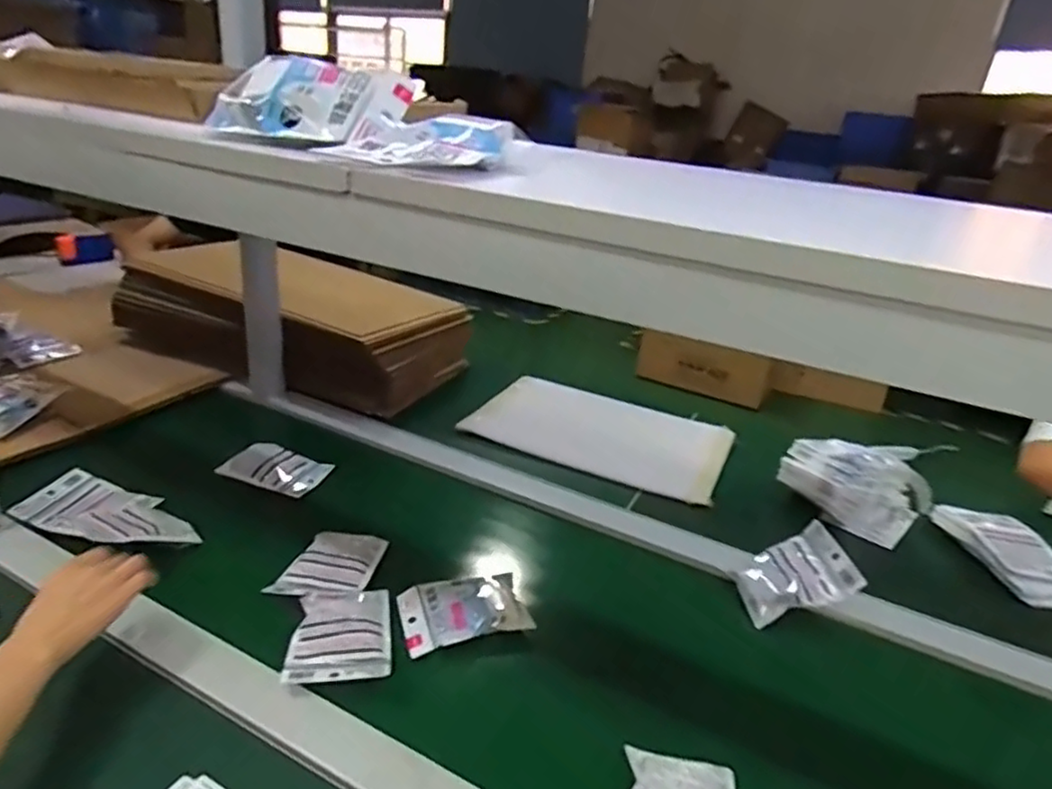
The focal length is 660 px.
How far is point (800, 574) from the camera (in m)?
0.772
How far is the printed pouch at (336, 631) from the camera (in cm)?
66.3
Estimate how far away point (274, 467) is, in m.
0.925
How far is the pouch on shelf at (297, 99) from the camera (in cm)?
48.4
